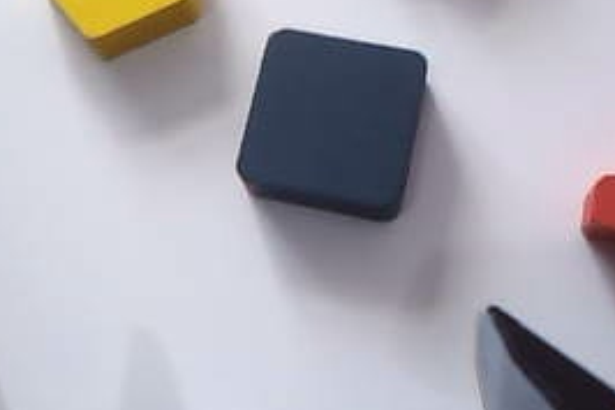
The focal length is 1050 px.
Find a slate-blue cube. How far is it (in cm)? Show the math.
Pixel: (336, 103)
Edge pixels: (315, 207), (349, 39)
Size in pixels = sqrt((349 - 315)^2 + (207 - 39)^2) = 171 px
Actual size: about 3.4 cm
Depth = focal length * actual size / size in pixels = 1050 * 3.4 / 171 = 20.9 cm
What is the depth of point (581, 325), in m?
0.207
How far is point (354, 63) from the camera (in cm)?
20.9
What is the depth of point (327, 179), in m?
0.203
